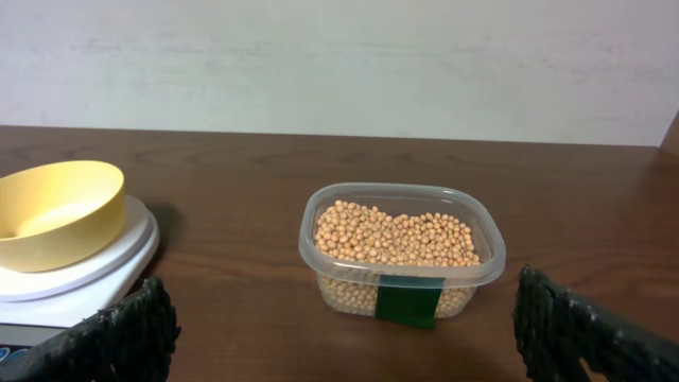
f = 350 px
If you want to line up with the green label, is it a left or a right move? Reply in plain English. -> With the gripper as reference, the green label sits to the right.
Which is the shorter reach from the fingertips, the white scale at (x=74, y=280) or the pale yellow bowl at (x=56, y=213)? Reply in plain English. -> Of the white scale and the pale yellow bowl, the manipulator's fingertips sit nearer to the white scale.
What's the approach-axis offset to the green label from the fingertips? Roughly is fine. Reply in plain English. -> Along where the gripper points, the separation between its tips and the green label is 137mm.
